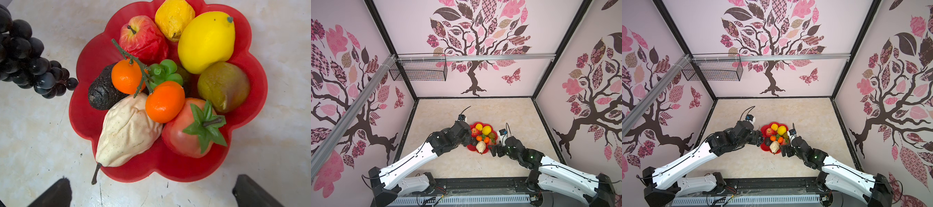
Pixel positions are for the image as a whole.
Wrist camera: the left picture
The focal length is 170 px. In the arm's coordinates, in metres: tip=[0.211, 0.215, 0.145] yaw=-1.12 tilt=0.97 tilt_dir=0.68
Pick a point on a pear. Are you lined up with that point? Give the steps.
Pear: at (127, 133)
Where the gripper would land if it went straight down: (187, 185)
Error right in the image ≈ -0.052 m
Error up in the image ≈ 0.046 m
Image right, in the arm's axes = (cos(yaw), sin(yaw)) = (cos(-1.12), sin(-1.12)) = (0.436, -0.900)
Image up, in the arm's axes = (-sin(yaw), cos(yaw)) = (0.900, 0.436)
Move = error right × image right + error up × image up = -0.052 × (0.436, -0.900) + 0.046 × (0.900, 0.436) = (0.019, 0.067) m
Target = tip + move = (0.211, 0.215) + (0.019, 0.067) = (0.230, 0.282) m
Length of the move = √(0.019² + 0.067²) = 0.070 m
Lined up (within 0.02 m)? 0.070 ≥ 0.02, so no
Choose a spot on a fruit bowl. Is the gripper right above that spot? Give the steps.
Fruit bowl: at (85, 62)
Where the gripper would land if it went straight down: (187, 185)
Error right in the image ≈ -0.143 m
Error up in the image ≈ 0.161 m
Image right, in the arm's axes = (cos(yaw), sin(yaw)) = (cos(-1.12), sin(-1.12)) = (0.436, -0.900)
Image up, in the arm's axes = (-sin(yaw), cos(yaw)) = (0.900, 0.436)
Move = error right × image right + error up × image up = -0.143 × (0.436, -0.900) + 0.161 × (0.900, 0.436) = (0.083, 0.199) m
Target = tip + move = (0.211, 0.215) + (0.083, 0.199) = (0.294, 0.414) m
Length of the move = √(0.083² + 0.199²) = 0.216 m
Lined up (within 0.02 m)? 0.216 ≥ 0.02, so no
